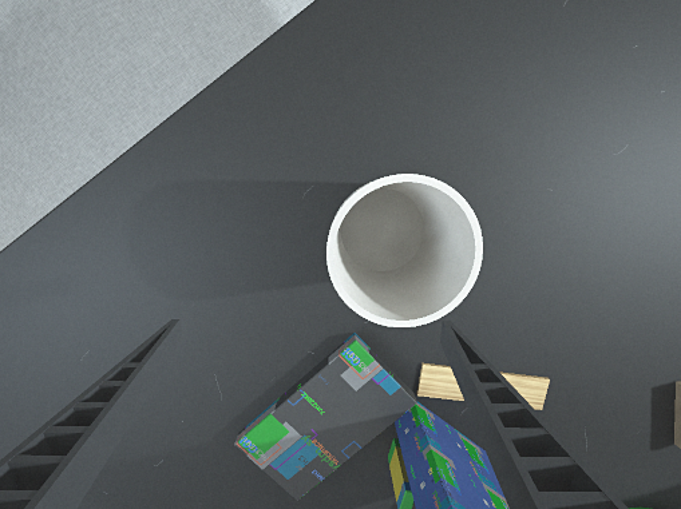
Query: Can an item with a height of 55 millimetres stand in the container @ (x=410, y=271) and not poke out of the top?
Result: yep
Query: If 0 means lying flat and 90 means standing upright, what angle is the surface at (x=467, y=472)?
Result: 90°
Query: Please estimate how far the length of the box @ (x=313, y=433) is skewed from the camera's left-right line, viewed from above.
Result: 43°
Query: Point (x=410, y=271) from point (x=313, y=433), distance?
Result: 159 millimetres
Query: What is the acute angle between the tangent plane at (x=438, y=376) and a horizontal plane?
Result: 0°
